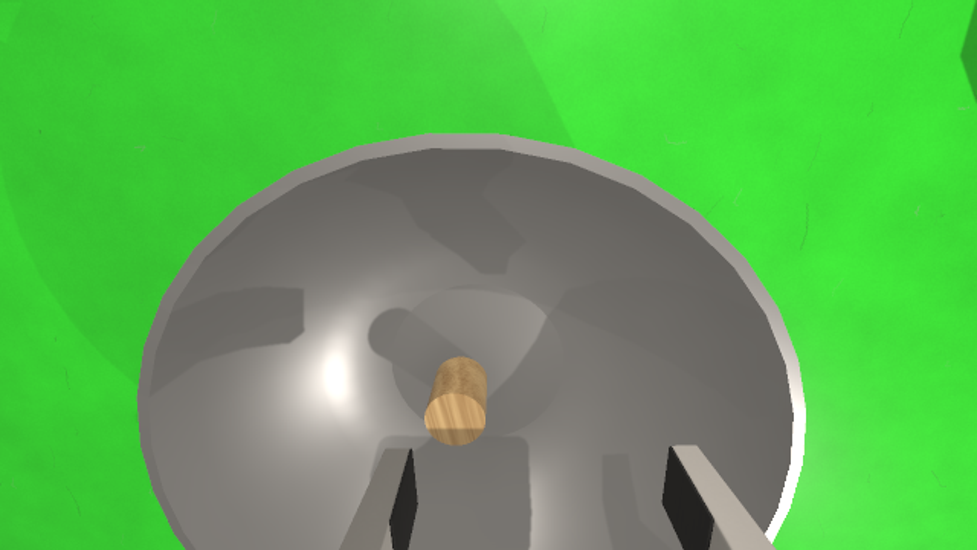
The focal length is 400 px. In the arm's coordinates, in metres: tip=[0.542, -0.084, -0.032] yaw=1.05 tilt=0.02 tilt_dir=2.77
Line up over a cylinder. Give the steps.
Cylinder: at (457, 402)
Where the gripper would land: (525, 370)
Error right in the picture ≈ -0.026 m
Error up in the picture ≈ 0.003 m
Picture right, in the arm's axes = (cos(yaw), sin(yaw)) = (cos(1.05), sin(1.05)) = (0.498, 0.867)
Picture up, in the arm's axes = (-sin(yaw), cos(yaw)) = (-0.867, 0.498)
Move = error right × picture right + error up × picture up = -0.026 × (0.498, 0.867) + 0.003 × (-0.867, 0.498) = (-0.016, -0.021) m
Target = tip + move = (0.542, -0.084) + (-0.016, -0.021) = (0.526, -0.105) m
Distance to move = √((-0.016)² + (-0.021)²) = 0.026 m
Lined up before moving (within 0.02 m)? 0.026 ≥ 0.02, so no
